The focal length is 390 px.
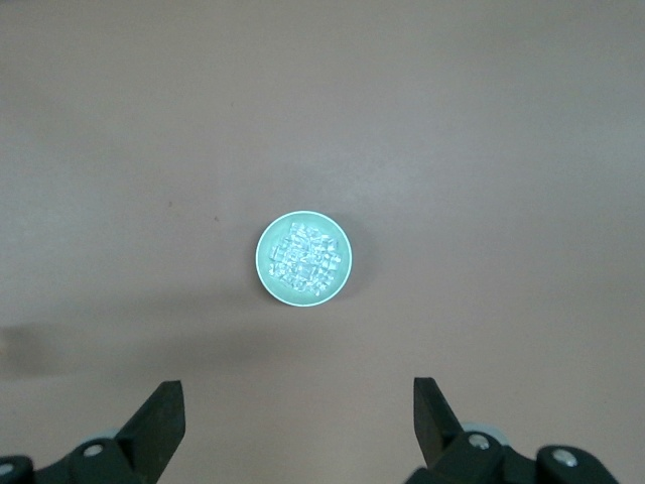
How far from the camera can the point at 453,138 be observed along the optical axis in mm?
602

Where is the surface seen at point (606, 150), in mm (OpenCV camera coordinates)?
(450, -148, 617)

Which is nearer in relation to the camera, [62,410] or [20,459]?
[20,459]

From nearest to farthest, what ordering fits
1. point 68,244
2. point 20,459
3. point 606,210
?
point 20,459, point 68,244, point 606,210

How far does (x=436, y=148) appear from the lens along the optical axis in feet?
1.97

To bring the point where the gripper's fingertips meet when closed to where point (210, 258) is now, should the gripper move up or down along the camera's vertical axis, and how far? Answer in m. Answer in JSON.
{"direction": "up", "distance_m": 0.037}

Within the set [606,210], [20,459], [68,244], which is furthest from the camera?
[606,210]

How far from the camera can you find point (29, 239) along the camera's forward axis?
0.57 m

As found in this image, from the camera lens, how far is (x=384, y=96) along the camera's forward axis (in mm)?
592

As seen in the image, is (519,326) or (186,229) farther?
(519,326)

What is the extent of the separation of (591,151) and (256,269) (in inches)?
22.07

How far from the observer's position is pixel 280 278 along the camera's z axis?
0.57 meters

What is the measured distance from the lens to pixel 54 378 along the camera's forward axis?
0.59 metres

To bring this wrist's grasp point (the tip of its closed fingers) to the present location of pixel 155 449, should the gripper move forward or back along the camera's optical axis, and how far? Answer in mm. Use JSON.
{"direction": "back", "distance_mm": 40}

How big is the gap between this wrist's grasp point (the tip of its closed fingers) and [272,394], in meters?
0.48

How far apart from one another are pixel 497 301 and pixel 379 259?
20.3 centimetres

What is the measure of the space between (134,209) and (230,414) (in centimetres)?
34.7

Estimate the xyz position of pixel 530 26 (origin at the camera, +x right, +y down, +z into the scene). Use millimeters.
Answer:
(319, -337, 599)

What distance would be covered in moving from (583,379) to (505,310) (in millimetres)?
180

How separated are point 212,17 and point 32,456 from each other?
2.343 ft

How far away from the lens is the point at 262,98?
1.909 feet

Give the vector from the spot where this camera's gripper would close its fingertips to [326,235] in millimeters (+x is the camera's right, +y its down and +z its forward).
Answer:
(13, -72, 411)

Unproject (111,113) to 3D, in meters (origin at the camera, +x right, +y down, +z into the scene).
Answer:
(-0.315, -0.192, 0.570)

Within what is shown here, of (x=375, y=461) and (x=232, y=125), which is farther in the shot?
(x=375, y=461)

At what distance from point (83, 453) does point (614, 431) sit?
31.95 inches

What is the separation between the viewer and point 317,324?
1.984ft

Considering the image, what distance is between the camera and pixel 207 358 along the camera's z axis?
1.960 ft
